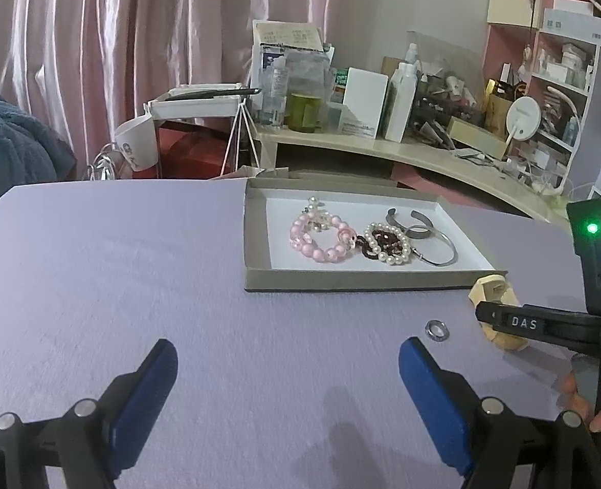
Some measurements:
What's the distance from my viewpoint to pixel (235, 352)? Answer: about 0.220 meters
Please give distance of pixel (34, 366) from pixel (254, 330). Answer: about 0.191 meters
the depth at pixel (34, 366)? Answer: about 0.167 meters
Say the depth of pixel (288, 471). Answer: about 0.152 meters
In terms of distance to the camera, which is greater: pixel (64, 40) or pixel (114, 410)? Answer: pixel (64, 40)
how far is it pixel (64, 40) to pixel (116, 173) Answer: about 0.585 meters
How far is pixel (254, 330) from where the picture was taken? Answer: about 0.240 meters
